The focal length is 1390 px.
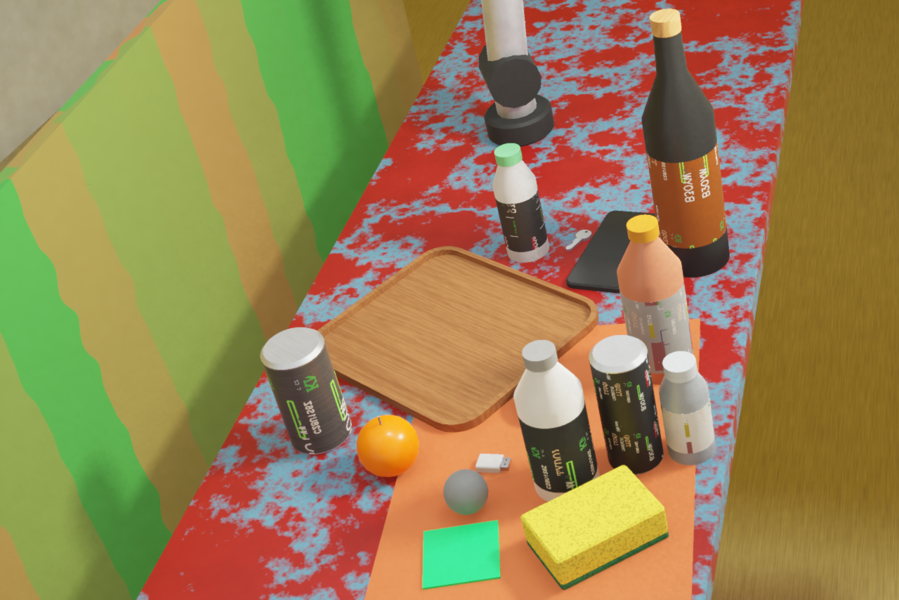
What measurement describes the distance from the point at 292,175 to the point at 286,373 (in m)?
0.68

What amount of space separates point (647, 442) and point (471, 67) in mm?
936

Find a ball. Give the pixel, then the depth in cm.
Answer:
(466, 492), 129.5 cm

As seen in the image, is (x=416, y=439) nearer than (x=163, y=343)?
Yes

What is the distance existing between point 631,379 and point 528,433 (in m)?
0.11

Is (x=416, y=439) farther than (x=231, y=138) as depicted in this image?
No

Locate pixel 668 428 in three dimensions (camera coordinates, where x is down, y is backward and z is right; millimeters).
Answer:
(119, -1299, 205)

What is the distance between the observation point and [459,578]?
125.5cm

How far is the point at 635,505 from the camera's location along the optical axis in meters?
1.23

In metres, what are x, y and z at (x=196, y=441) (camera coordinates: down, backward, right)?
(0.177, -1.740, -0.316)

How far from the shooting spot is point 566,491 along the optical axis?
129.6cm

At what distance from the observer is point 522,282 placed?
5.266 ft

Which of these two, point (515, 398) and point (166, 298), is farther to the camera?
point (166, 298)

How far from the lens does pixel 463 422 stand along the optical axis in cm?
141.5

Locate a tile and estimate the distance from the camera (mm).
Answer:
(461, 555), 1278 mm

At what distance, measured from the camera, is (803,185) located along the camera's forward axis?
9.840 feet

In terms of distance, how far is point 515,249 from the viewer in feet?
5.36

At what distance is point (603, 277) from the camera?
5.155 ft

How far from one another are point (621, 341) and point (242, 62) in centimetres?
81.7
